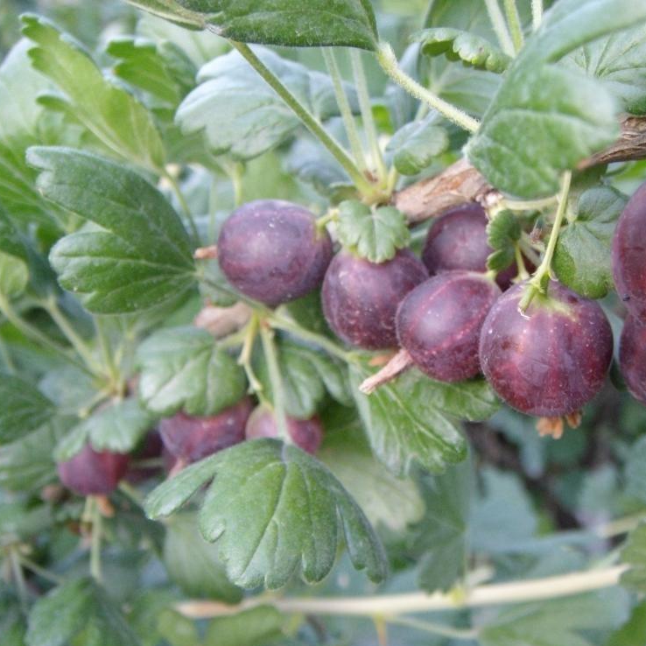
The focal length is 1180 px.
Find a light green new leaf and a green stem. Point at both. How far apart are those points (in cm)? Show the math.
Light green new leaf: at (273, 515), depth: about 14.3 cm
Green stem: at (305, 116), depth: about 14.9 cm
Gap across the image: about 4.9 cm
Depth gap = 14.9 - 14.3 = 0.6 cm
Distance = sqrt(gap across the image^2 + depth gap^2) = sqrt(4.9^2 + 0.6^2) = 4.9 cm
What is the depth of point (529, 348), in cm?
12.9
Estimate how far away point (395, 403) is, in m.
0.157
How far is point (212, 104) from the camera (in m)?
0.162
